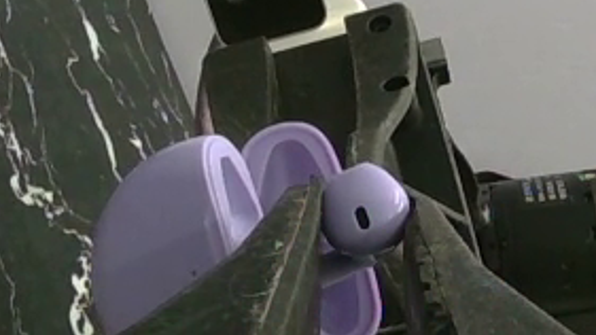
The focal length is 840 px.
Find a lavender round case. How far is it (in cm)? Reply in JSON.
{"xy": [181, 213], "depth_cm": 14.9}
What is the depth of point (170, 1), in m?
0.647
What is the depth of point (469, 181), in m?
0.311
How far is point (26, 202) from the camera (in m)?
0.390
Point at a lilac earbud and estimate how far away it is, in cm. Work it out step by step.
Position in the image: (365, 213)
Edge pixels: (366, 164), (366, 255)
Size in the image = 255 - 164 = 91 px
True size ≈ 1.5 cm
Depth = focal length × true size / size in the image = 840 × 1.5 / 91 = 13.8 cm
